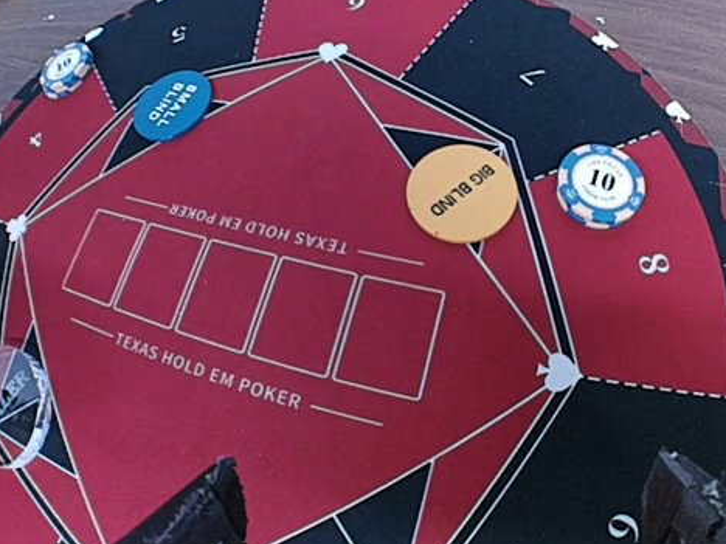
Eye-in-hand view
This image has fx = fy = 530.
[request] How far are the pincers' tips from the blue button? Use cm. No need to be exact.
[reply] around 25cm
